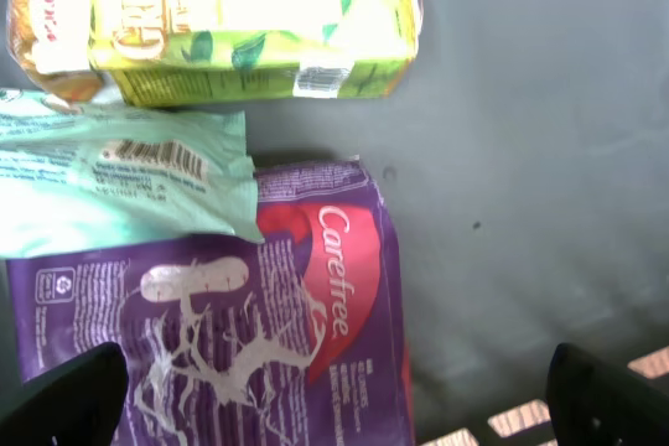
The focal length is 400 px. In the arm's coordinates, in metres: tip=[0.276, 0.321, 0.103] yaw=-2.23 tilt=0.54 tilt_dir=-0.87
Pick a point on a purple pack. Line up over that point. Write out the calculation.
Purple pack: at (257, 327)
Going straight down, the gripper lands at: (318, 346)
Gap right in the picture ~ -0.018 m
Gap up in the picture ~ 0.005 m
Picture right, in the arm's axes = (cos(yaw), sin(yaw)) = (cos(-2.23), sin(-2.23)) = (-0.612, -0.790)
Picture up, in the arm's axes = (-sin(yaw), cos(yaw)) = (0.790, -0.612)
Move = gap right * picture right + gap up * picture up = -0.018 * (-0.612, -0.790) + 0.005 * (0.790, -0.612) = (0.015, 0.011) m
New position = tip + move = (0.276, 0.321) + (0.015, 0.011) = (0.291, 0.332) m
Distance to move = sqrt(0.015**2 + 0.011**2) = 0.019 m
Lined up to begin with (within 0.02 m)? 0.019 < 0.02, so yes
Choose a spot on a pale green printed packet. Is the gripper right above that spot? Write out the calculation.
Pale green printed packet: at (66, 179)
Going straight down, the gripper lands at: (318, 346)
Gap right in the picture ~ -0.066 m
Gap up in the picture ~ 0.045 m
Picture right, in the arm's axes = (cos(yaw), sin(yaw)) = (cos(-2.23), sin(-2.23)) = (-0.612, -0.790)
Picture up, in the arm's axes = (-sin(yaw), cos(yaw)) = (0.790, -0.612)
Move = gap right * picture right + gap up * picture up = -0.066 * (-0.612, -0.790) + 0.045 * (0.790, -0.612) = (0.076, 0.025) m
New position = tip + move = (0.276, 0.321) + (0.076, 0.025) = (0.352, 0.346) m
Distance to move = sqrt(0.076**2 + 0.025**2) = 0.080 m
Lined up (within 0.02 m)? 0.080 >= 0.02, so no
